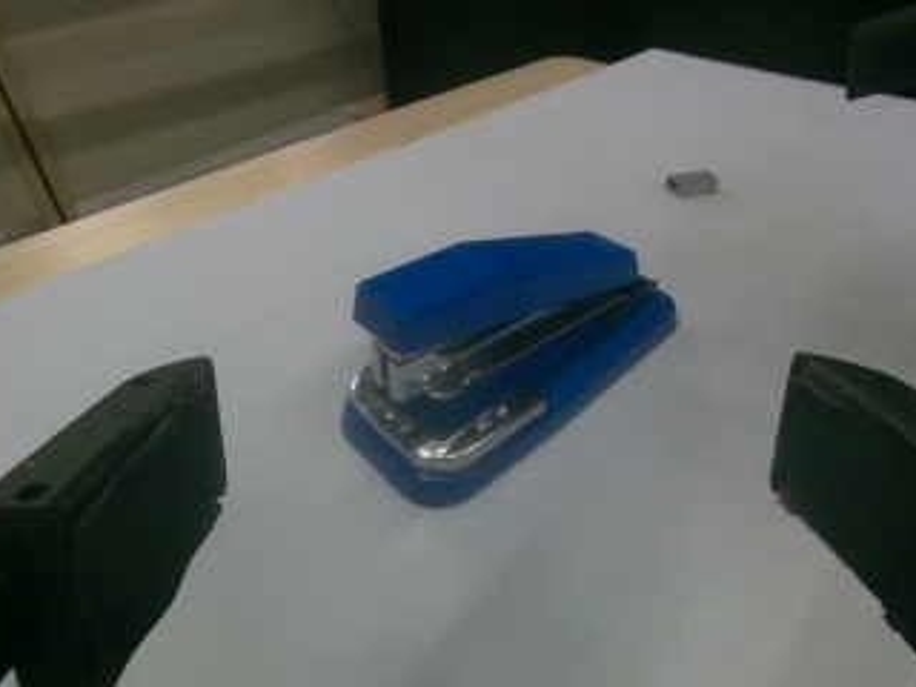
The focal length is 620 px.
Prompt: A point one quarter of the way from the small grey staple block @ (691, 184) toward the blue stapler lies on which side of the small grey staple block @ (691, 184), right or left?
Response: left

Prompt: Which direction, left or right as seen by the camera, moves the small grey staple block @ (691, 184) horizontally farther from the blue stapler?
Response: right

